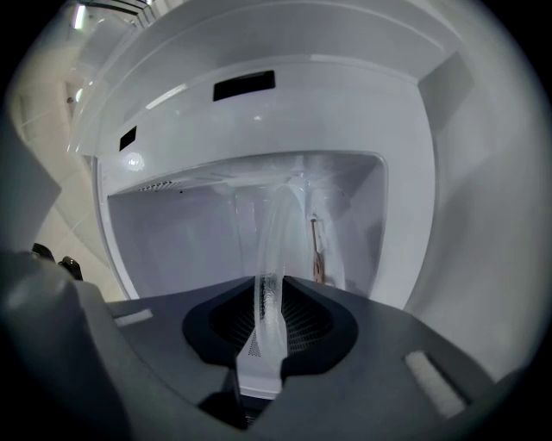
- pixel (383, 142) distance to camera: 3.5 centimeters.
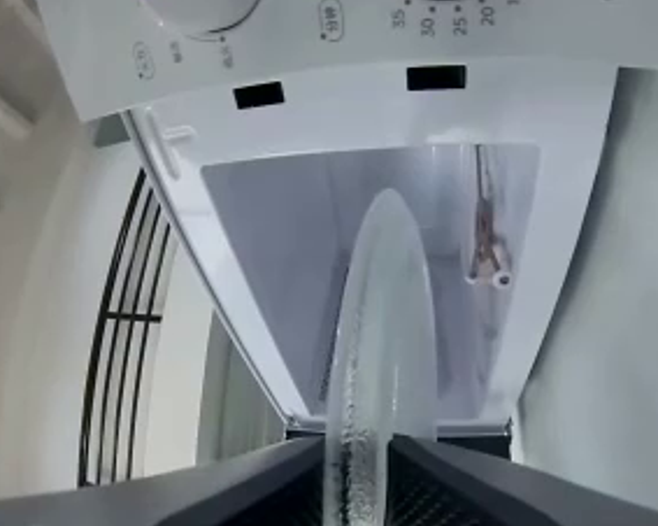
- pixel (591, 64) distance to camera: 11.0 centimeters.
